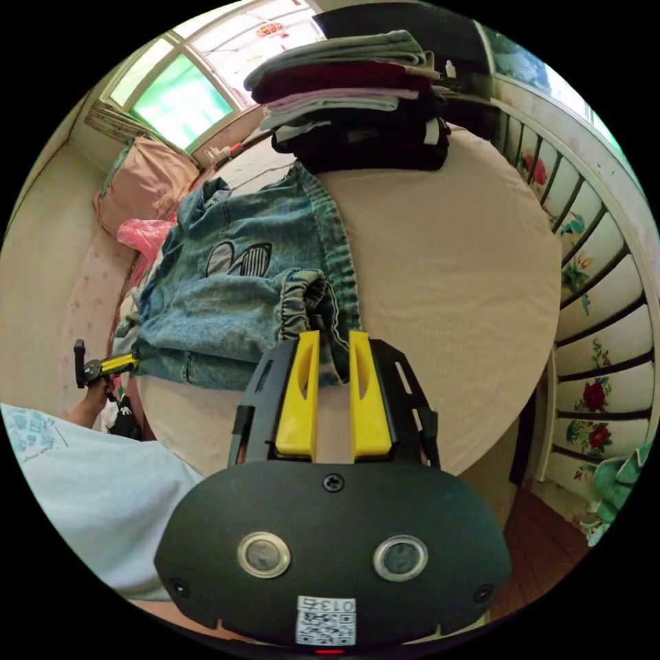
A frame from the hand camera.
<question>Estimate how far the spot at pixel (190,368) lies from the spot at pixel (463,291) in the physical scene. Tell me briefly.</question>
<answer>Between the spot at pixel (463,291) and the spot at pixel (190,368), the distance is 43.7 cm.</answer>
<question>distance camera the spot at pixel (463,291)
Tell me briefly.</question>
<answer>In camera coordinates, the spot at pixel (463,291) has a depth of 21.4 cm.</answer>
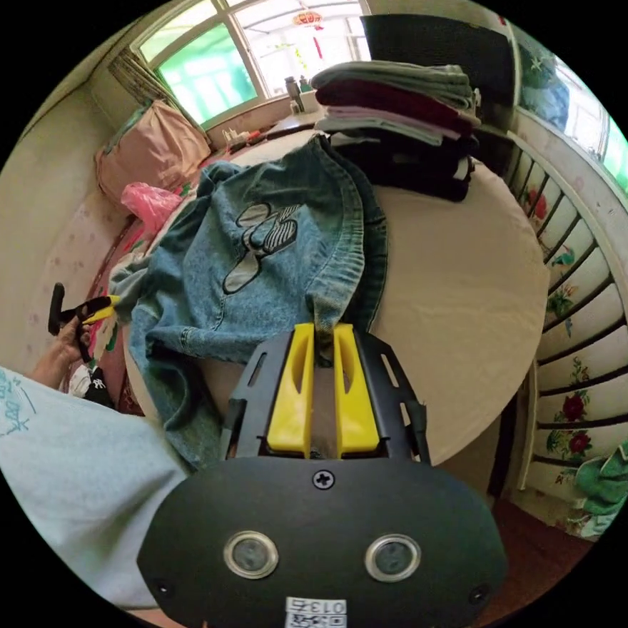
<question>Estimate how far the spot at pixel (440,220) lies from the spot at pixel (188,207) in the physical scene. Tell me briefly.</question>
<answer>Between the spot at pixel (188,207) and the spot at pixel (440,220), the distance is 76.6 cm.</answer>
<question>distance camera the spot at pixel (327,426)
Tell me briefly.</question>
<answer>In camera coordinates, the spot at pixel (327,426) has a depth of 25.0 cm.</answer>
